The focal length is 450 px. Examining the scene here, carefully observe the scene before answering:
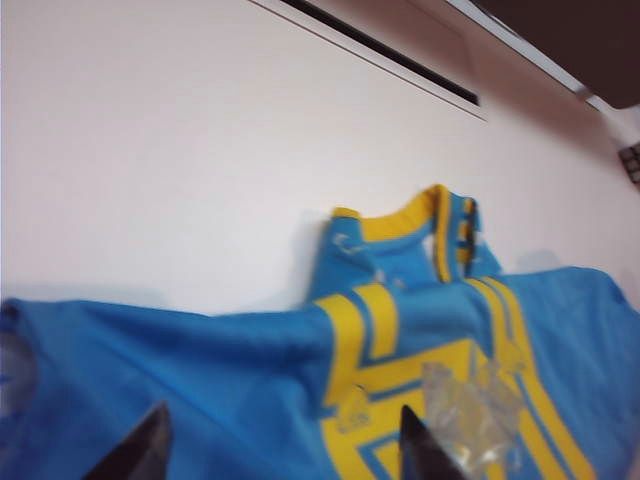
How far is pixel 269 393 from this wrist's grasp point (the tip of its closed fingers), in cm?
9.9

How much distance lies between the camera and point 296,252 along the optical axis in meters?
0.246

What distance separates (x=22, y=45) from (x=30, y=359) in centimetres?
13.5

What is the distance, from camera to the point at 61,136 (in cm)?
19.1

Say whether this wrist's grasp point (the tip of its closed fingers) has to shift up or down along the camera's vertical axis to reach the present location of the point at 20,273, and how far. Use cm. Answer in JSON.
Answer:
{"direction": "up", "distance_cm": 2.6}

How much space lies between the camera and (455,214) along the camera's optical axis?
32.8 cm

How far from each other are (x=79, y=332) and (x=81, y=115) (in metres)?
0.098

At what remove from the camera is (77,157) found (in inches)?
7.57

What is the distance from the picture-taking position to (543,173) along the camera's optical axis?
0.502 meters

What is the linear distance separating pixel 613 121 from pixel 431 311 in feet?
2.364

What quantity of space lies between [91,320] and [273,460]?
87mm

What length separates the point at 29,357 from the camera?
149mm

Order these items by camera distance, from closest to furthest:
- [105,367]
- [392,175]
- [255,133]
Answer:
[105,367], [255,133], [392,175]

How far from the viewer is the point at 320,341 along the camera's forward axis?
19.4 centimetres

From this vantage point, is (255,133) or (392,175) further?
(392,175)

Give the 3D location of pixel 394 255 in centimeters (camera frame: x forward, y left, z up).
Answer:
(29.0, -4.2, -0.9)

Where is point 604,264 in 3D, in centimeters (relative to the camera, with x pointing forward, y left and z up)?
(51.7, -31.2, -2.6)

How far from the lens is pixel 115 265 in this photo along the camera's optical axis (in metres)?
0.186

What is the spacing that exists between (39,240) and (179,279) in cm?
5.5

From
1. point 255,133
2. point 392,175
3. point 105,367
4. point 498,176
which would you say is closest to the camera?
point 105,367

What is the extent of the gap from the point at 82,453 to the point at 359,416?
0.117m

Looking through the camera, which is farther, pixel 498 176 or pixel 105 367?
pixel 498 176

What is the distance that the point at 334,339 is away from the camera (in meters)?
0.198

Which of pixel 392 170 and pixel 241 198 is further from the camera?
pixel 392 170

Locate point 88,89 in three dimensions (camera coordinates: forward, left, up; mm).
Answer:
(206, 108, 68)

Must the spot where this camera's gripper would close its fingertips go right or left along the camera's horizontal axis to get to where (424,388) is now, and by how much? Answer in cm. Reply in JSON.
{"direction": "right", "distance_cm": 6.1}

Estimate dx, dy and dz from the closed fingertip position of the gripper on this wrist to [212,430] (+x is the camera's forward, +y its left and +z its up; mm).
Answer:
(76, 34, -33)
